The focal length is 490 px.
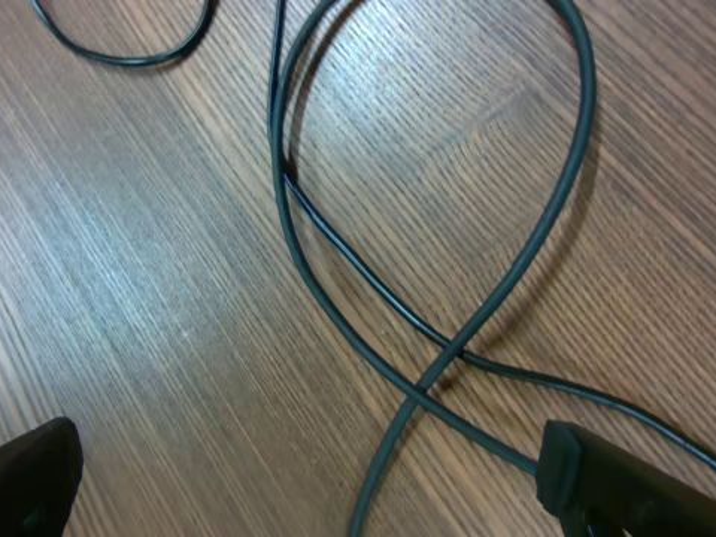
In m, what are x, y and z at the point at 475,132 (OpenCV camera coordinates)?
(0.038, -0.044, 0.160)

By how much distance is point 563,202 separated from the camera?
14.9 cm

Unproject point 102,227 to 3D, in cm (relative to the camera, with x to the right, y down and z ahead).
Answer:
(-10.8, -1.7, 19.5)

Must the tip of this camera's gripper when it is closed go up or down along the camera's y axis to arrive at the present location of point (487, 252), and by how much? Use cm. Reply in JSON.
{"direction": "up", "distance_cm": 4.0}

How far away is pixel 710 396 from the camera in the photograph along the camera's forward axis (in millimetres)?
142

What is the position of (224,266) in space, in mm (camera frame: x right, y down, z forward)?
(-51, -1, 181)

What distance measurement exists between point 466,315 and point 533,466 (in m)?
0.049

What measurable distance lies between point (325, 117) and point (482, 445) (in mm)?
122

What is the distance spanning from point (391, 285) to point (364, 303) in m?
0.011

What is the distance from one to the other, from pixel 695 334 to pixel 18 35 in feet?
0.960

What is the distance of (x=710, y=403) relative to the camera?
0.142 m

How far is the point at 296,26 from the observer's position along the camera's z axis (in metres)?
0.177

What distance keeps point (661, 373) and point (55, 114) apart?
25.0cm

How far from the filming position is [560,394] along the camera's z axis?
151mm

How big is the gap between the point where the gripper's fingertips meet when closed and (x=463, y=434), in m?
0.078

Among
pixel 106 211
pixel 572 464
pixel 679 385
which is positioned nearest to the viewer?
pixel 572 464

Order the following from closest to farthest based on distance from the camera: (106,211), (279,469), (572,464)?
(572,464), (279,469), (106,211)

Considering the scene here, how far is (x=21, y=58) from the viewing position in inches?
8.29

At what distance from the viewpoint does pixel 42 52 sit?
208 millimetres

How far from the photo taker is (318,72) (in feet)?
0.572

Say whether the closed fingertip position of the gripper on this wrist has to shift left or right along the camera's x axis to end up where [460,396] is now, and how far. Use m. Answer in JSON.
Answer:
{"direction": "right", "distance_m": 0.041}

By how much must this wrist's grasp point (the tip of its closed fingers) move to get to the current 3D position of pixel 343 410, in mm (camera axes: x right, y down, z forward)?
(3, 15, 73)

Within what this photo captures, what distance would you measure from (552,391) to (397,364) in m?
0.048

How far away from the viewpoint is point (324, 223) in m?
0.169

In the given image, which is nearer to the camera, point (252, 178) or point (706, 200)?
point (706, 200)

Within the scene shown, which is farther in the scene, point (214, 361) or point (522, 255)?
point (214, 361)

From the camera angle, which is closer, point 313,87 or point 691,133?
point 691,133
